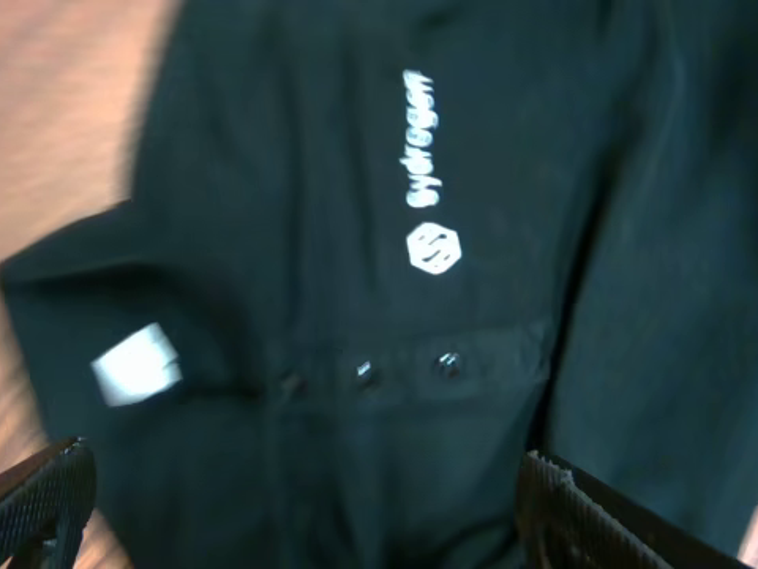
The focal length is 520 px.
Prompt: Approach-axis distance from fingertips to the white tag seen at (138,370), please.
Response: approximately 12.2 cm

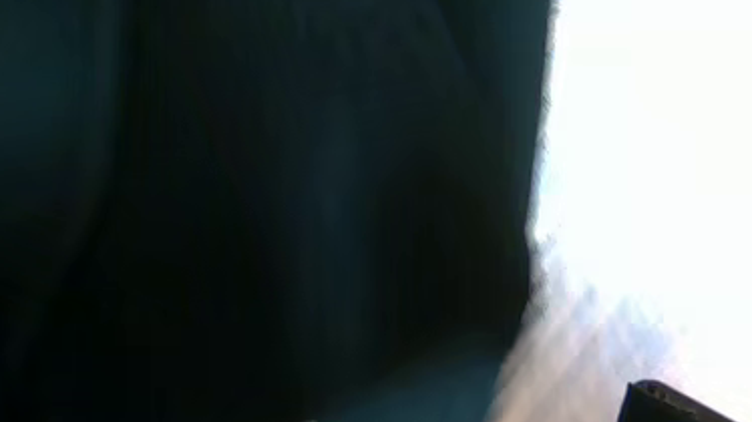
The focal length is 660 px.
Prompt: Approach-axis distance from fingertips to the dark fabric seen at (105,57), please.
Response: approximately 2.8 cm

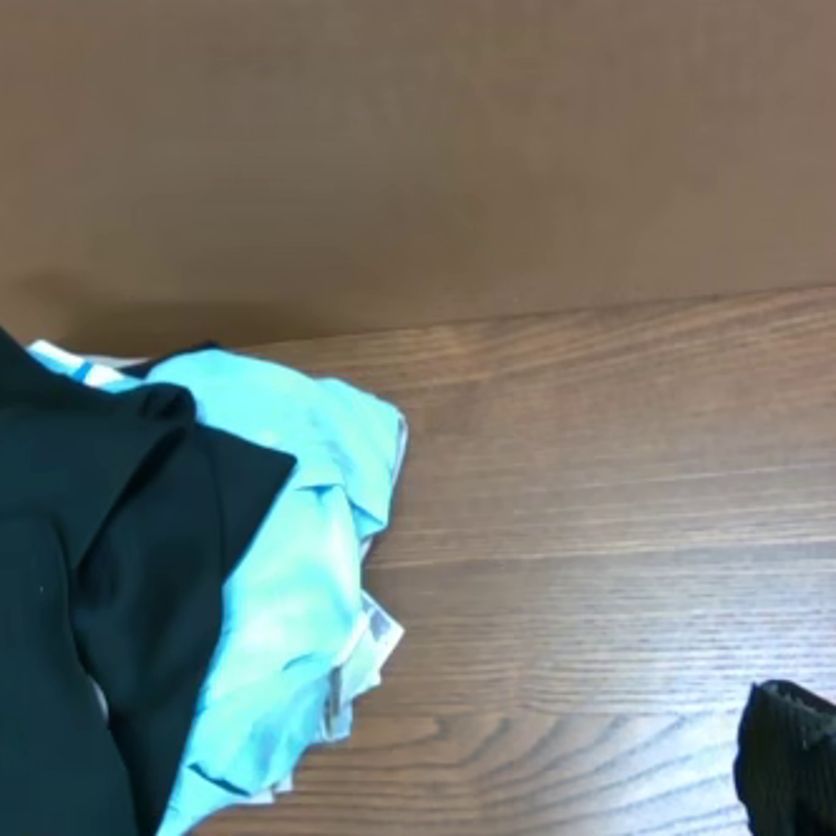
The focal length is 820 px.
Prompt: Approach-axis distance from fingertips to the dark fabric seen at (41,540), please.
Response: approximately 18.6 cm

